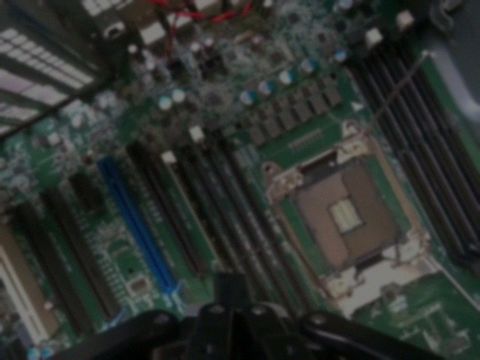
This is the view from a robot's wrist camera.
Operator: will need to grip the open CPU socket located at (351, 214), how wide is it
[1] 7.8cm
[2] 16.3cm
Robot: 1
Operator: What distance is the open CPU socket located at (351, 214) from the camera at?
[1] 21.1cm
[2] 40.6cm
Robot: 1
